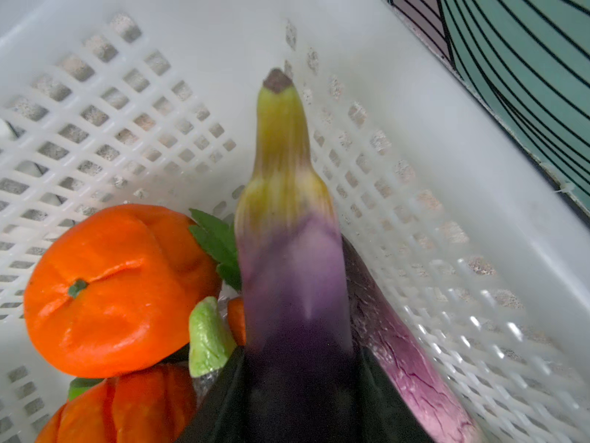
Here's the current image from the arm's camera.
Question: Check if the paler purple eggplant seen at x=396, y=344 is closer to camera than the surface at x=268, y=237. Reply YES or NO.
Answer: NO

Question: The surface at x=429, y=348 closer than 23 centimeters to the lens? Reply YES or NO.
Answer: YES

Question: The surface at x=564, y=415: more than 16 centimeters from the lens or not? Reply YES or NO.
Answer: NO

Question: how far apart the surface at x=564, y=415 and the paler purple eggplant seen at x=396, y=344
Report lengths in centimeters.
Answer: 5.2 centimeters

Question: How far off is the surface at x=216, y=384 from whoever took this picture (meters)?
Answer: 0.071 meters

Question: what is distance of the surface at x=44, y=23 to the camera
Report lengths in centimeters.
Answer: 7.3 centimeters

